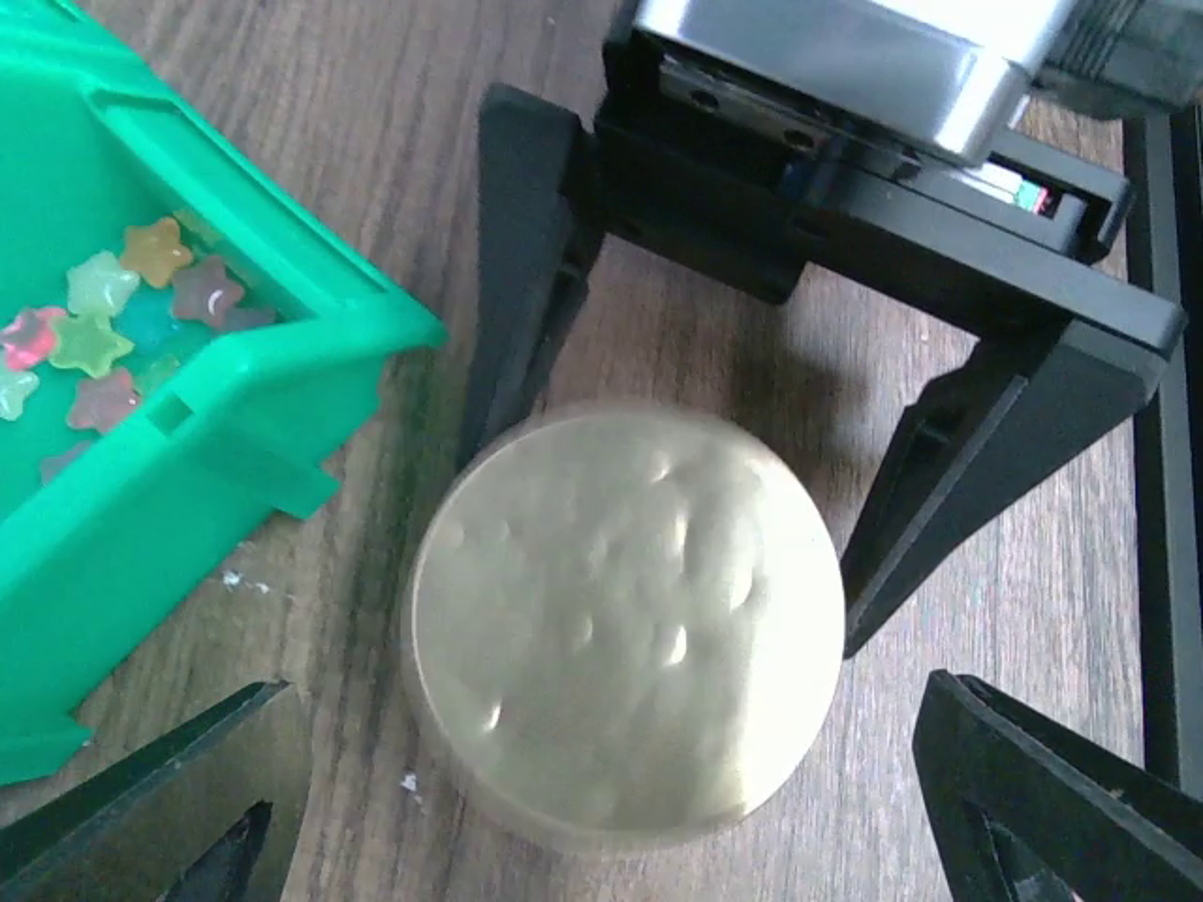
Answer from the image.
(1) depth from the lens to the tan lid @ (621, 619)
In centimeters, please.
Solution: 13.8 centimeters
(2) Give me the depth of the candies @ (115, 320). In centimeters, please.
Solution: 22.1 centimeters
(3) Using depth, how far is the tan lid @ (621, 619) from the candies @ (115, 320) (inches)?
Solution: 7.4 inches
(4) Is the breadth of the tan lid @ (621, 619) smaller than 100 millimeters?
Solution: Yes
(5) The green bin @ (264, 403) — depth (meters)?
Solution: 0.161 meters
